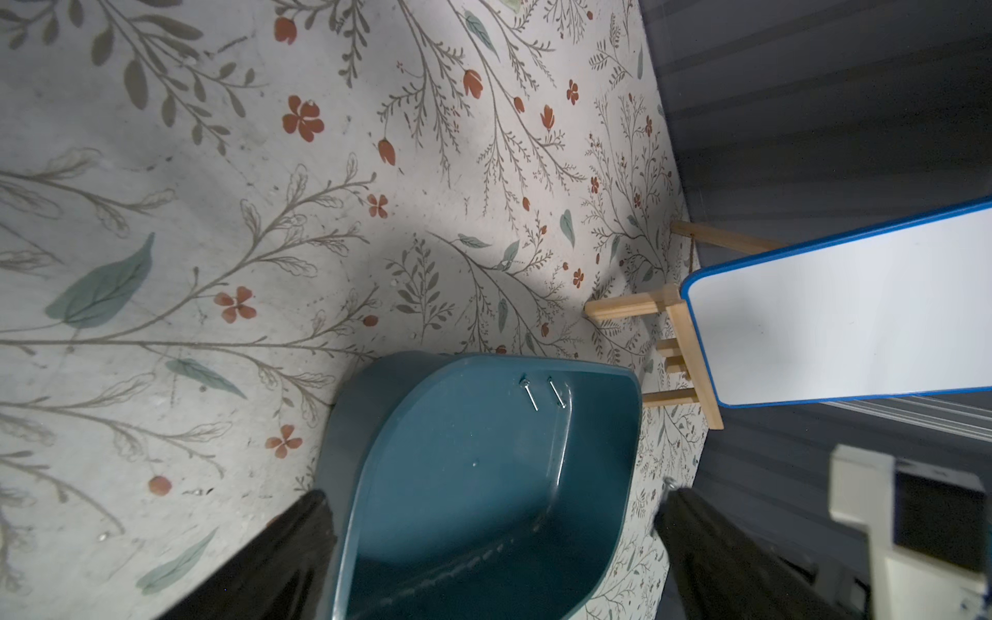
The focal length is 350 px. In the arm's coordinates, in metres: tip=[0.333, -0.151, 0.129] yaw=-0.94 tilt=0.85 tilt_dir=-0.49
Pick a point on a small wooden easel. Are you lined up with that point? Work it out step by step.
Small wooden easel: pixel (687, 345)
Going straight down, the gripper lands at: (336, 399)
Error right in the picture ≈ 0.262 m
Error up in the picture ≈ -0.007 m (measured in the arm's xy plane; from this camera angle, the point appears above the landing spot)
Picture right, in the arm's axes = (cos(yaw), sin(yaw)) = (cos(-0.94), sin(-0.94)) = (0.590, -0.808)
Picture up, in the arm's axes = (-sin(yaw), cos(yaw)) = (0.808, 0.590)
Move = error right × picture right + error up × picture up = 0.262 × (0.590, -0.808) + (-0.007) × (0.808, 0.590) = (0.149, -0.216) m
New position = tip + move = (0.333, -0.151) + (0.149, -0.216) = (0.482, -0.367) m
Distance to move = √(0.149² + (-0.216)²) = 0.262 m
Lined up (within 0.02 m)? 0.262 ≥ 0.02, so no
